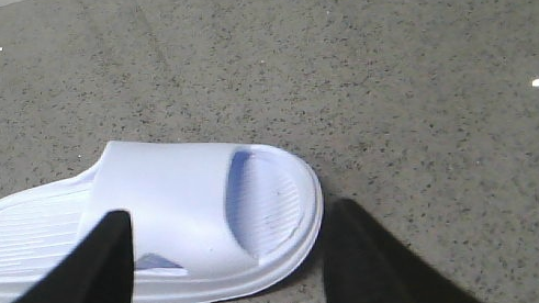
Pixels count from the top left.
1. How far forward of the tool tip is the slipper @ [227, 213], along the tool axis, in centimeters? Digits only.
14.3
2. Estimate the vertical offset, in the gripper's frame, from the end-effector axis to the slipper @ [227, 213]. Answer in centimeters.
8.5 down
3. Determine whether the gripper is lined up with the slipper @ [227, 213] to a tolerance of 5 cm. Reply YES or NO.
NO.
